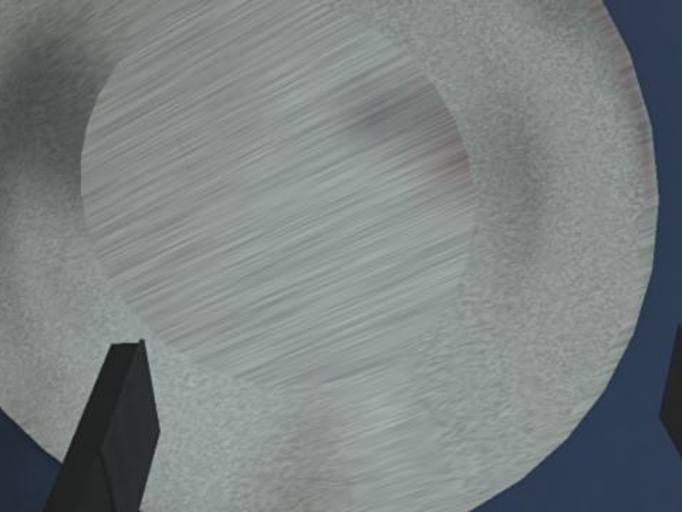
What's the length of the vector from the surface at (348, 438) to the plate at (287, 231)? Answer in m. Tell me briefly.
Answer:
Between the surface at (348, 438) and the plate at (287, 231), the distance is 0.066 m.
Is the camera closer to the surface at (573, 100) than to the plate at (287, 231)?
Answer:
Yes.
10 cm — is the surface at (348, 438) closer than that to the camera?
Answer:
No.
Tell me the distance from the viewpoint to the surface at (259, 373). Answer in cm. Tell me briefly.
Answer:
The estimated depth of the surface at (259, 373) from the camera is 24.6 cm.
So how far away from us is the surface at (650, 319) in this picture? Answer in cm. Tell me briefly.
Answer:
From the lens, the surface at (650, 319) is about 22.3 cm away.
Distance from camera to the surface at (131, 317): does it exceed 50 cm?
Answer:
No.
